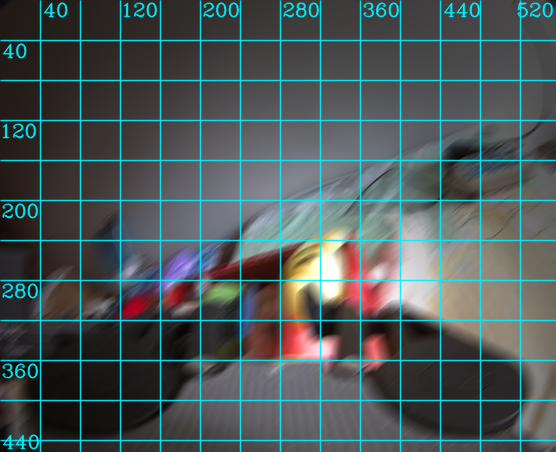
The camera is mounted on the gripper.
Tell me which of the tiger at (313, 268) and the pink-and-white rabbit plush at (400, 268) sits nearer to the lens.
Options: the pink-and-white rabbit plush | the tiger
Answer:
the tiger
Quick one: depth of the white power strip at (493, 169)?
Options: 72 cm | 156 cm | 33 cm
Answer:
33 cm
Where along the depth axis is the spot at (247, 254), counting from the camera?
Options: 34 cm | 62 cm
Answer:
62 cm
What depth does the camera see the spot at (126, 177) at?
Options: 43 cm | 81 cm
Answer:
81 cm
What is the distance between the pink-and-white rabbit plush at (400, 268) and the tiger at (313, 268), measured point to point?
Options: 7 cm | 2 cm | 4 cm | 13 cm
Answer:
13 cm
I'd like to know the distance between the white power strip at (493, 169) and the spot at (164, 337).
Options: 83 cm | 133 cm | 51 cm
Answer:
51 cm
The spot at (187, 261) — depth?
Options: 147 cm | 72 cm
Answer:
72 cm
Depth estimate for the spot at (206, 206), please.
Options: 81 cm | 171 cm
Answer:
81 cm
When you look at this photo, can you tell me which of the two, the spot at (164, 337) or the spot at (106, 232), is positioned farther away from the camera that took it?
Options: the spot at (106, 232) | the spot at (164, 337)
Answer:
the spot at (106, 232)
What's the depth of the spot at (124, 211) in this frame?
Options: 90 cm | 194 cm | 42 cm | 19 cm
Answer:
90 cm
